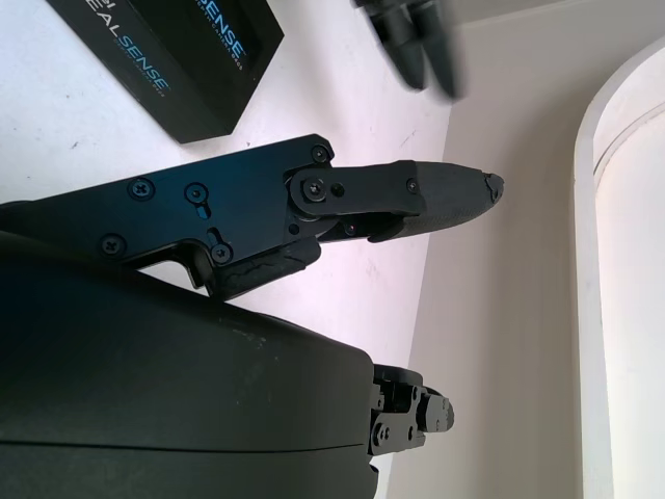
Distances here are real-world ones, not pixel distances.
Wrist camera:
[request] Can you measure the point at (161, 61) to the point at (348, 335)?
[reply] The distance is about 13.7 inches.
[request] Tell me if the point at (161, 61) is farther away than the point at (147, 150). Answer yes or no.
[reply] No.
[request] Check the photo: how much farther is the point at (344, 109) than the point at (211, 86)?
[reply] Around 9.3 inches, I think.
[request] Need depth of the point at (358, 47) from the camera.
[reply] Depth: 18.6 inches.
